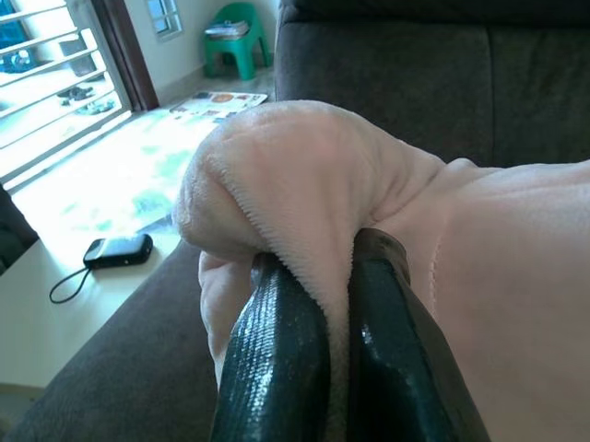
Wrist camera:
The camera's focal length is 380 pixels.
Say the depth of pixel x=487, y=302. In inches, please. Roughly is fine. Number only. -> 4
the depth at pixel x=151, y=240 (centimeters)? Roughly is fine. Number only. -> 79
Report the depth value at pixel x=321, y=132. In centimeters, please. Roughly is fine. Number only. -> 8
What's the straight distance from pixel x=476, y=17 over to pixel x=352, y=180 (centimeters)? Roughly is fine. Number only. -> 45
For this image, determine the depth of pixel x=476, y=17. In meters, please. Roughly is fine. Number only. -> 0.42
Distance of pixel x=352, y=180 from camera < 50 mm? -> No
